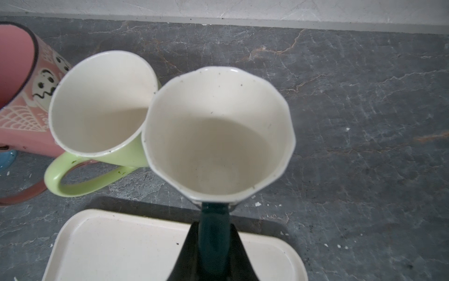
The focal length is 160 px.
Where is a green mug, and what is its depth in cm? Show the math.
Pixel: (103, 94)
Edge pixels: (90, 192), (111, 51)
Apparent size = sqrt((111 - 90)**2 + (192 - 51)**2) = 143 px
Real size ~ 11.9 cm
Depth = focal length * real size / apparent size = 160 * 11.9 / 143 = 13.3 cm
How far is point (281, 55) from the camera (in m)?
0.24
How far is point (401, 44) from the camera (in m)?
0.24
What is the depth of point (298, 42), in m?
0.25
